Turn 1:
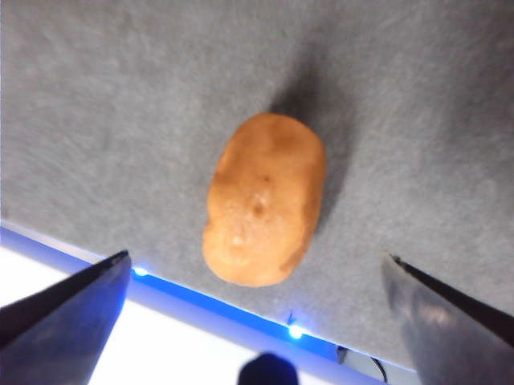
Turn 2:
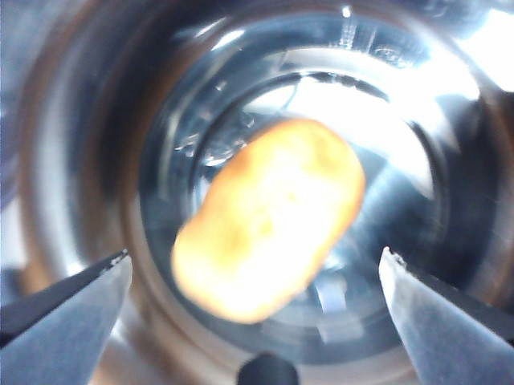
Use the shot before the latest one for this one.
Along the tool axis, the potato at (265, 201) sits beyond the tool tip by 4.2 cm.
